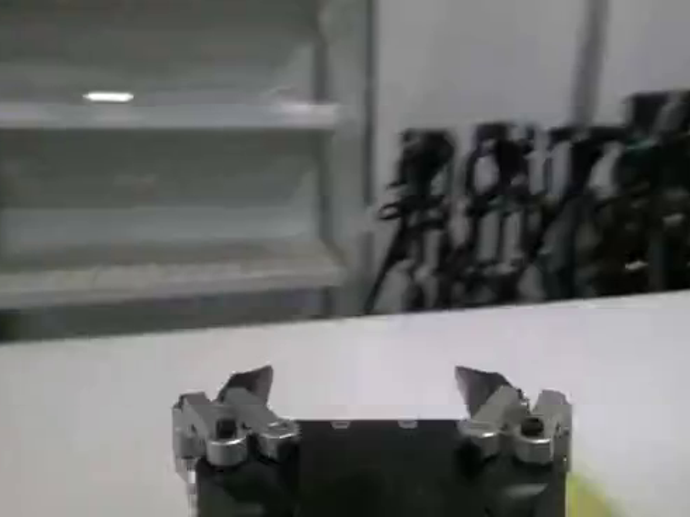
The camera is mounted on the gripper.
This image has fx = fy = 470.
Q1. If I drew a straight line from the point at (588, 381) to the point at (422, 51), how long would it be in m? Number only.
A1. 1.39

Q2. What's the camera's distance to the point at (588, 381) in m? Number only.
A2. 0.48

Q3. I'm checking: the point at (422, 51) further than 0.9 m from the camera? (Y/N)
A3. Y

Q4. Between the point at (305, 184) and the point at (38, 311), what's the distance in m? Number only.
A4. 0.83

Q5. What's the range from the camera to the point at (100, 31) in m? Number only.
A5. 1.20

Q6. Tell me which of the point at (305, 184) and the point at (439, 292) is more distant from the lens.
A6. point at (305, 184)

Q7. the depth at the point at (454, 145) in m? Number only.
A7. 1.11

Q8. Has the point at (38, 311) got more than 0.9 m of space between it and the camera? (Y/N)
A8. Y

